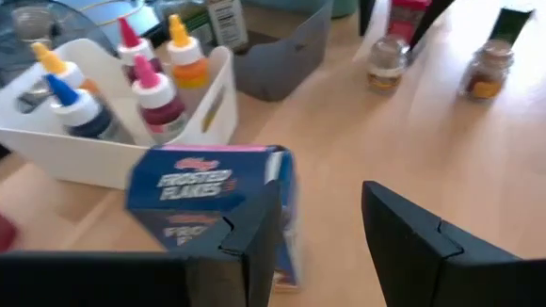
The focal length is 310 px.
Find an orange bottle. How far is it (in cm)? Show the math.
Pixel: (190, 62)
Edges: (173, 65), (206, 59)
Size in pixels = sqrt((206 - 173)^2 + (65 - 59)^2) = 34 px
Physical size: about 3.0 cm
Depth = focal length * physical size / size in pixels = 310 * 3.0 / 34 = 27.4 cm
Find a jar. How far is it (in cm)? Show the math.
Pixel: (485, 76)
Edges: (472, 61), (505, 78)
Size in pixels = sqrt((505 - 472)^2 + (78 - 61)^2) = 37 px
Physical size: about 3.8 cm
Depth = focal length * physical size / size in pixels = 310 * 3.8 / 37 = 31.8 cm
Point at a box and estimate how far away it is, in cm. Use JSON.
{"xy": [192, 181], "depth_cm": 13.9}
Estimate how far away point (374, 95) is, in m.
0.364
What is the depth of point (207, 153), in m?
0.147
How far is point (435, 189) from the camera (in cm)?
27.3
